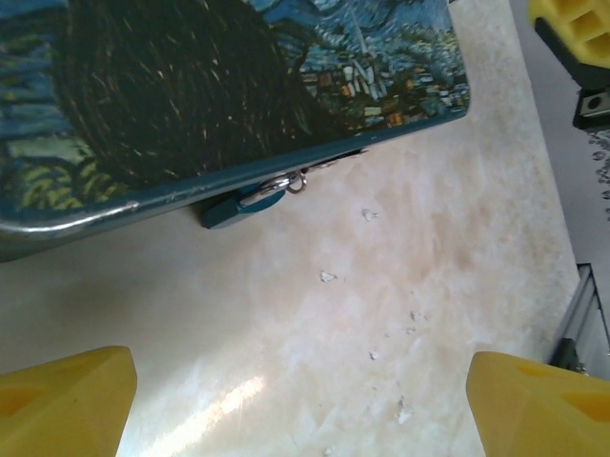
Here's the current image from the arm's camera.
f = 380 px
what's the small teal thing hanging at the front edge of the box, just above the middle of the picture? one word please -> padlock
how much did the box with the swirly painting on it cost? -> i can't tell what the box cost from a photo.
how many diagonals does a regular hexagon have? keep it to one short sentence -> a hexagon has nine diagonals.
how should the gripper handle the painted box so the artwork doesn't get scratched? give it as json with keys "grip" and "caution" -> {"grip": "hold it gently by the sides", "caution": "don't drag the fingers across the painted top"}
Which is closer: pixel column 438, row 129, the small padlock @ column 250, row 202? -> The small padlock @ column 250, row 202.
